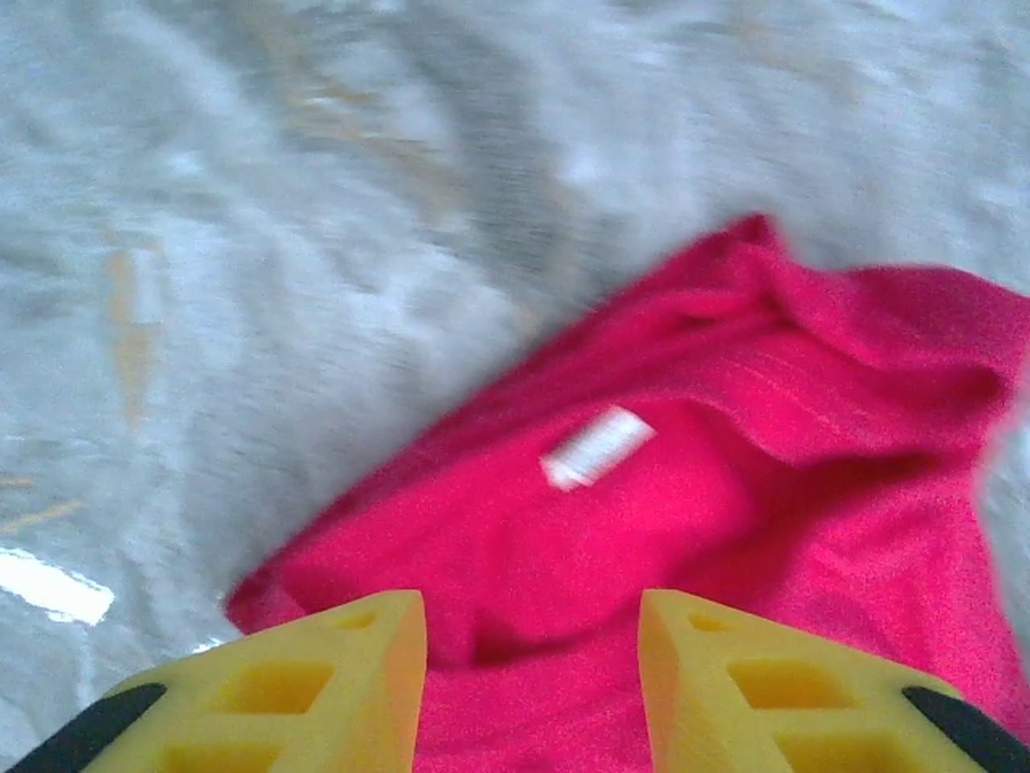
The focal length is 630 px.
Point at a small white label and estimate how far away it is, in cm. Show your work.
Location: (617, 434)
Opposite edges: (550, 483), (638, 418)
Span in the image = √((638 − 550)² + (483 − 418)²) = 109 px
True span ≈ 3.4 cm
Distance = focal length × true span / span in the image = 630 × 3.4 / 109 = 19.7 cm
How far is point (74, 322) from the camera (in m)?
0.160
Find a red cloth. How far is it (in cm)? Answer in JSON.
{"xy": [824, 409], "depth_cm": 20.1}
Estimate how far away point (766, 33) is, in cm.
21.5
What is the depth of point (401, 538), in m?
0.185
